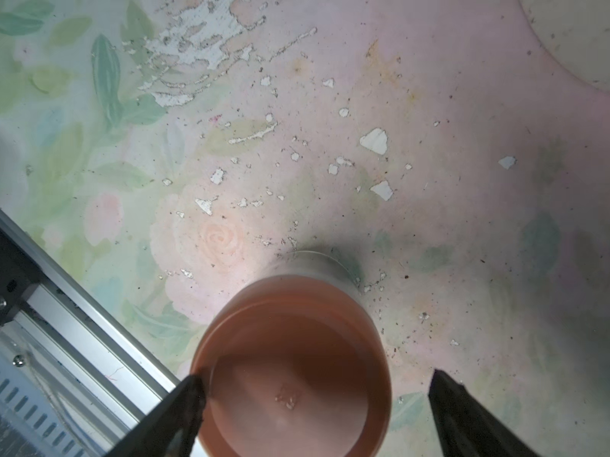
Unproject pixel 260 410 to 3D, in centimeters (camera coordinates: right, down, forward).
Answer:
(-1.7, 6.4, 9.6)

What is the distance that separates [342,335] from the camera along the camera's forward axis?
0.298ft

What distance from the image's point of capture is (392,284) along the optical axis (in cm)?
20.6

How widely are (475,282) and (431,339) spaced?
5.6 centimetres

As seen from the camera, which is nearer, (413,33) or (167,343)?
(413,33)

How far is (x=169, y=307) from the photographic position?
218mm

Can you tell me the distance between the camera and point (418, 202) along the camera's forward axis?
0.202 meters

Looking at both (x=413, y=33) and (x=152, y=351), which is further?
(x=152, y=351)

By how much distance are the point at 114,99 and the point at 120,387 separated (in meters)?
0.227

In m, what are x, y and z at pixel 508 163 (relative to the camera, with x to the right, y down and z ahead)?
(0.157, -0.047, 0.197)

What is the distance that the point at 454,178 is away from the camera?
0.657ft

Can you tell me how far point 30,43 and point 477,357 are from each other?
43.2 cm

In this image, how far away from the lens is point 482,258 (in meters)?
0.201

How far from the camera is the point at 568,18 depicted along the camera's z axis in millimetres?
184

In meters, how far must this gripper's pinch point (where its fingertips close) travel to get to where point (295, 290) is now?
0.033

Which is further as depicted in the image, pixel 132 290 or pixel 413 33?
pixel 132 290

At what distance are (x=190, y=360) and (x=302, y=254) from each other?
5.11 inches

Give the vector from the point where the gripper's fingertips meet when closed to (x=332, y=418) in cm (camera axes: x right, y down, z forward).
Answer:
(0.8, 1.3, 0.1)

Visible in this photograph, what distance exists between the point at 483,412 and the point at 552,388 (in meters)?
0.214

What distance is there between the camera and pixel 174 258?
21.6 cm

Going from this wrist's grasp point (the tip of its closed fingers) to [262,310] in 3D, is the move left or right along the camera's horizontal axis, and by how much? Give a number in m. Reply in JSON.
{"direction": "left", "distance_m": 0.017}

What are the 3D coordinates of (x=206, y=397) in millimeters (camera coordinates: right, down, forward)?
(-37, 60, 96)

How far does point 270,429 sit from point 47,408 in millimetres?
262

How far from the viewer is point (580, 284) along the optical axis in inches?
7.77

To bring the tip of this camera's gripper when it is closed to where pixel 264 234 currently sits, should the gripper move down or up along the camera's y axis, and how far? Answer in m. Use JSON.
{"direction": "up", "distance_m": 0.049}
